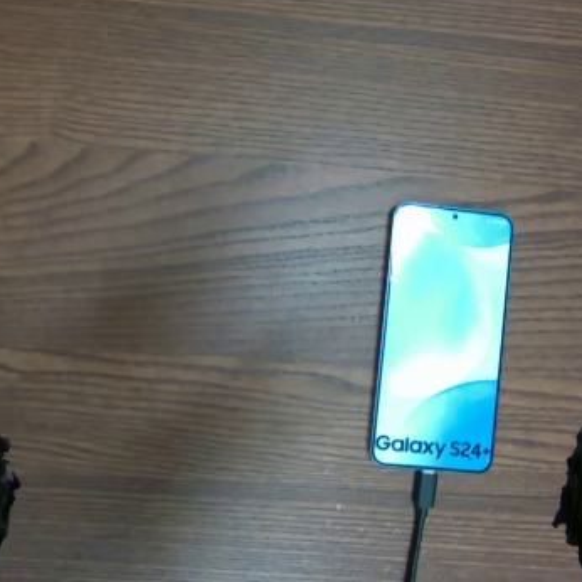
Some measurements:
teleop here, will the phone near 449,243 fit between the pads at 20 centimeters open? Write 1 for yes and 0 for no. 1
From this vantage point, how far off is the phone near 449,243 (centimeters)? 33 centimeters
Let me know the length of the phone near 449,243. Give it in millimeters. 156 millimeters
